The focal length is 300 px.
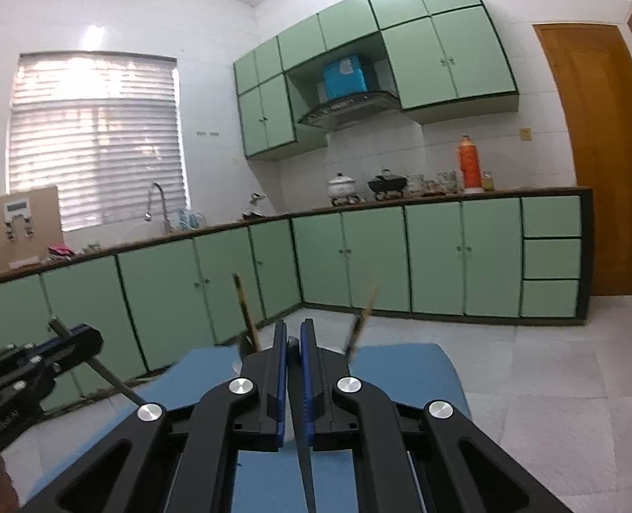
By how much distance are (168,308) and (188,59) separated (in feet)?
7.226

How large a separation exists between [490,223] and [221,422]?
1734 millimetres

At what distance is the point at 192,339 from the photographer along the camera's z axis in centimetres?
161.4

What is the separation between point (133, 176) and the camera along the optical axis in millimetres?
1796

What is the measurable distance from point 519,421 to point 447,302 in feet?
3.258

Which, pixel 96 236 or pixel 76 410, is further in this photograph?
pixel 96 236

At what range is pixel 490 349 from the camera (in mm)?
1308

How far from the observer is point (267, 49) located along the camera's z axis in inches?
85.85

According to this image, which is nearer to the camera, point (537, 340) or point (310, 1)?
point (537, 340)

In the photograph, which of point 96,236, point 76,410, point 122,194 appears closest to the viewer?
point 76,410

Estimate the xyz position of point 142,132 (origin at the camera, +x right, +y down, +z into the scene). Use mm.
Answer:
(-1303, -954, 1832)

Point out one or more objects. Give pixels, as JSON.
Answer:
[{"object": "thin dark utensil", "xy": [306, 453]}]

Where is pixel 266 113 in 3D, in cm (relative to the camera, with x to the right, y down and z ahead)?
(-41.4, -125.8, 236.2)

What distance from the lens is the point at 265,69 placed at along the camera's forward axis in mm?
2249

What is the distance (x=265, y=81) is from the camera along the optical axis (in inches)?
89.80

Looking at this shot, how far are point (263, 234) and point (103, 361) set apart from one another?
138.5 centimetres

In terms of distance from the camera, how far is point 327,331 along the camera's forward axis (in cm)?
193.6

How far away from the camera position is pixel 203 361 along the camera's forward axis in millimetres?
617
